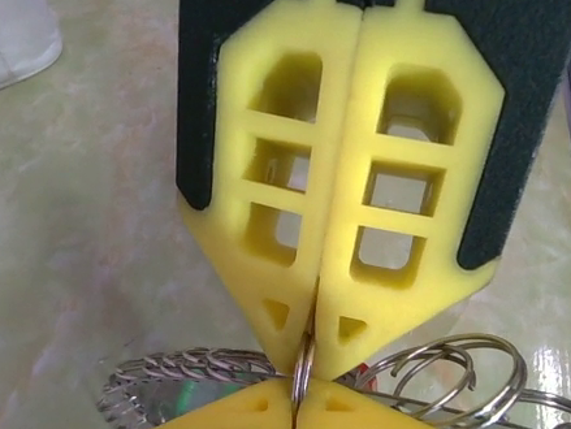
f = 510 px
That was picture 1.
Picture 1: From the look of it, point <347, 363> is 88 mm from the camera.
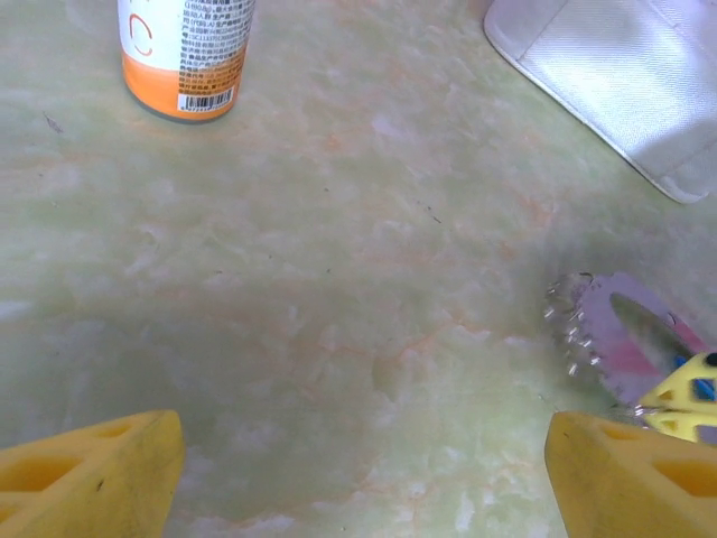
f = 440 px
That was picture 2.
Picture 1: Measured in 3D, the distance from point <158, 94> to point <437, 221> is 328 mm.
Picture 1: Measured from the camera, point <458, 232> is 75 mm away.
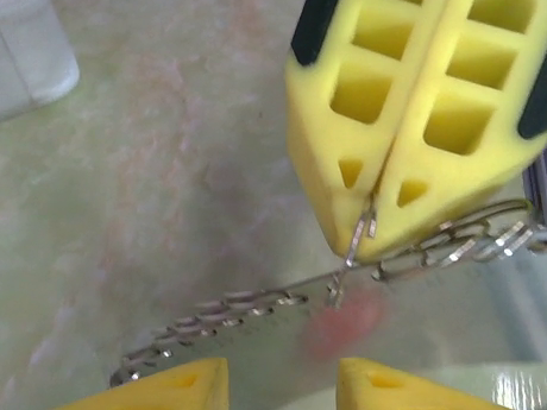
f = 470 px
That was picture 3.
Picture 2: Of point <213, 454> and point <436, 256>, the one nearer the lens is point <213, 454>.
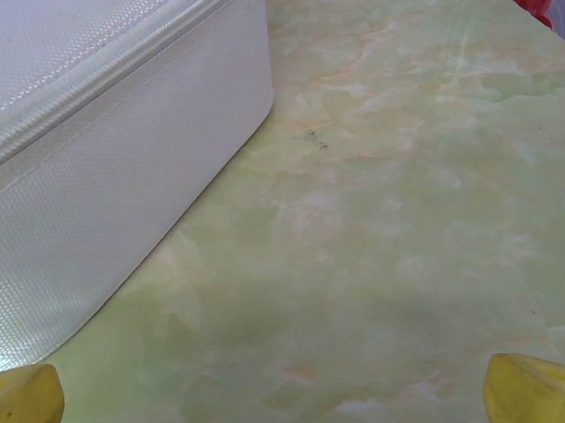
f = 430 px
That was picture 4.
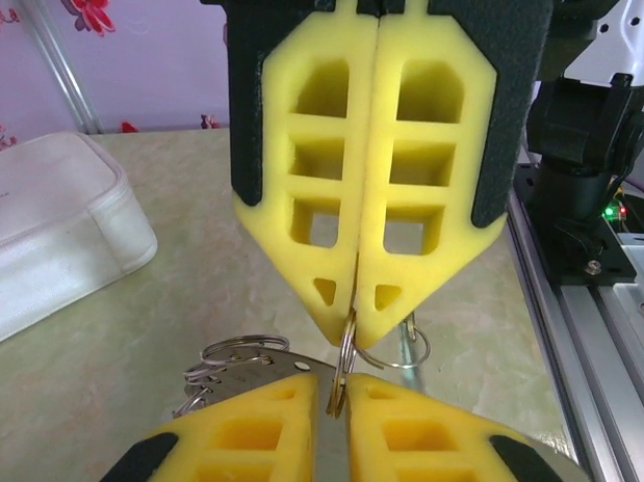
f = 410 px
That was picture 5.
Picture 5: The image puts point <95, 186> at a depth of 406 mm.
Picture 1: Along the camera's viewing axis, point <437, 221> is 76 mm out.
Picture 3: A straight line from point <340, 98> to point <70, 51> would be 399 mm long.
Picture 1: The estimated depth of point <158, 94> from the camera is 370 mm.
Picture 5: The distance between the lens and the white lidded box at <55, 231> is 370 mm.
